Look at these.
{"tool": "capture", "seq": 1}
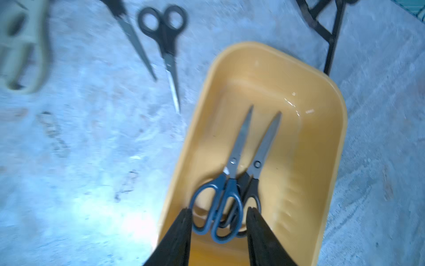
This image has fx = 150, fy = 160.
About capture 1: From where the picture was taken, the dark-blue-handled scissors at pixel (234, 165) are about 0.201 m away.
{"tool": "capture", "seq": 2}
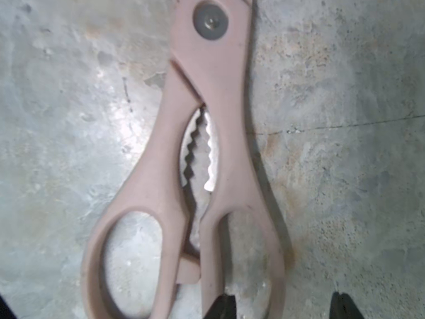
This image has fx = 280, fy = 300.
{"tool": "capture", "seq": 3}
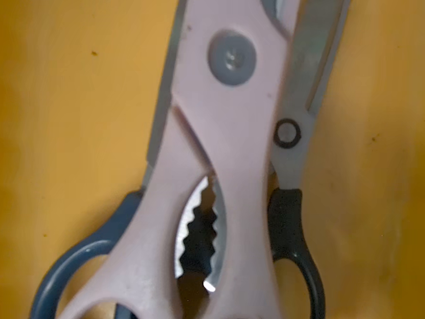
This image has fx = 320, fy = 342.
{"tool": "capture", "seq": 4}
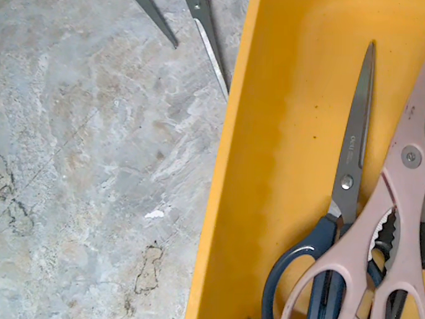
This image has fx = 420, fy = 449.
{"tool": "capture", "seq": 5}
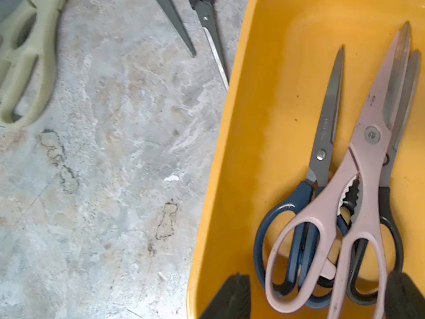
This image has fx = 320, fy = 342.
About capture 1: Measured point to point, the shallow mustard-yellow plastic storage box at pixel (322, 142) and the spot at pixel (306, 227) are 0.093 m apart.
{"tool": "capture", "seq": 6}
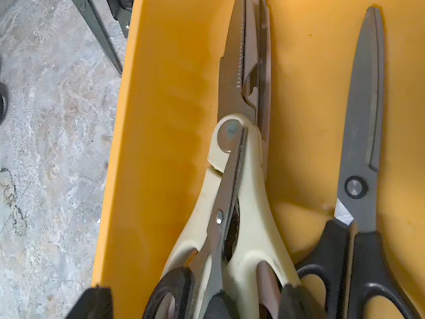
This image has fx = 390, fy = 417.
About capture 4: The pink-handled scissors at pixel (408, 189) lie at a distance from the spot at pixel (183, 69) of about 0.157 m.
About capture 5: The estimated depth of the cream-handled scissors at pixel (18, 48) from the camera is 0.321 m.
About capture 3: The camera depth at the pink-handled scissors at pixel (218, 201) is 0.086 m.
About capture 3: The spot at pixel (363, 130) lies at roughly 0.115 m from the camera.
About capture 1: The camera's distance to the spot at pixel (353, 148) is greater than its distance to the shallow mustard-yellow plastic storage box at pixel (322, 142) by 0.076 m.
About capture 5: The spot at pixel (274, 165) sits 0.238 m from the camera.
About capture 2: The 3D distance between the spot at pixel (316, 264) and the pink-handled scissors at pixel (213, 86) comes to 0.078 m.
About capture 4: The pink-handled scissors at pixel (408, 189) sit 0.203 m from the camera.
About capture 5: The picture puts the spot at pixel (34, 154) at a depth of 0.317 m.
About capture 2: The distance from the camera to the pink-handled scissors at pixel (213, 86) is 0.100 m.
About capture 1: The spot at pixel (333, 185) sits 0.158 m from the camera.
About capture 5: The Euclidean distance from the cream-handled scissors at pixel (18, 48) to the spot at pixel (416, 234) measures 0.348 m.
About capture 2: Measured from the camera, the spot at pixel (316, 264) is 0.111 m away.
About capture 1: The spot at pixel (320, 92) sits 0.179 m from the camera.
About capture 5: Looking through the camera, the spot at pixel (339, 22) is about 0.222 m away.
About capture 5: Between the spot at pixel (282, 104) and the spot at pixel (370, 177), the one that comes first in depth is the spot at pixel (370, 177).
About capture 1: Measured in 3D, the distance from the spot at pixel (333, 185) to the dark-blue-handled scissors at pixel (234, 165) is 0.109 m.
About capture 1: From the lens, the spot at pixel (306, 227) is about 0.168 m away.
